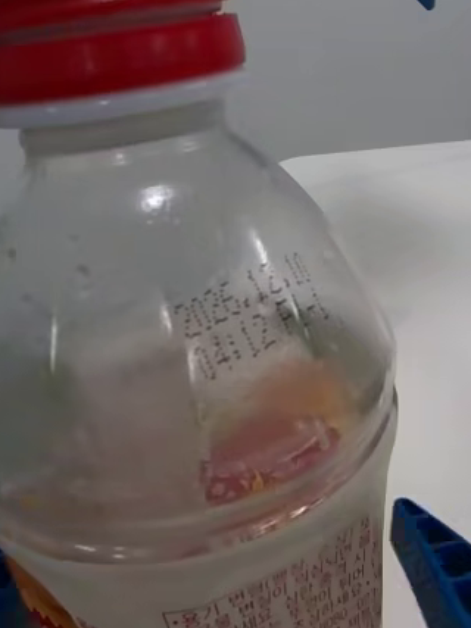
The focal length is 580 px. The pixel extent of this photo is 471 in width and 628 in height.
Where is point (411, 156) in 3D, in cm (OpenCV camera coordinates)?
(22.2, -19.8, 75.0)

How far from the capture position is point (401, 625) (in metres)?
0.188

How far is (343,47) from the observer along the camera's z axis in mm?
835

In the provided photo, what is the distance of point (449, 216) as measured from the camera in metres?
0.546

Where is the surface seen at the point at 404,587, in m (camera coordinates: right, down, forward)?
(0.061, 0.098, 0.201)

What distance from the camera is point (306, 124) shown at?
88.7 cm

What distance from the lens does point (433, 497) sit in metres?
0.238

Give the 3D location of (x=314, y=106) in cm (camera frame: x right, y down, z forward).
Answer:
(11.5, -30.3, 87.5)

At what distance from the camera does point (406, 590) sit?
7.86 inches

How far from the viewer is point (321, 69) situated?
851mm

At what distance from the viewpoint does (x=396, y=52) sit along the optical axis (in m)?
0.831

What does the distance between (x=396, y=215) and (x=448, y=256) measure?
0.108 meters

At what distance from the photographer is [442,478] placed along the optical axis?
9.76 inches
